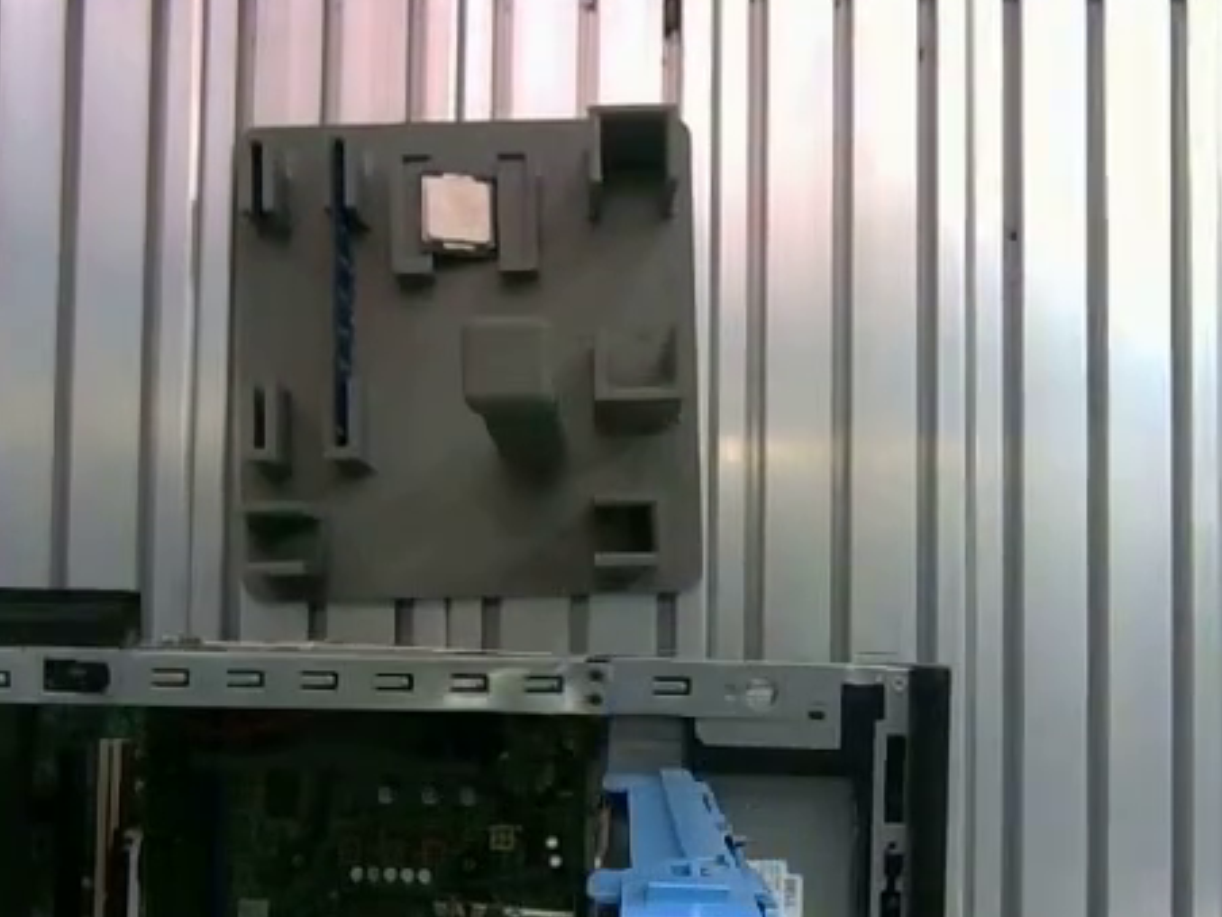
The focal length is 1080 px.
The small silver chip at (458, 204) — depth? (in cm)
47.9 cm

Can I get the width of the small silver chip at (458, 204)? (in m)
0.031 m

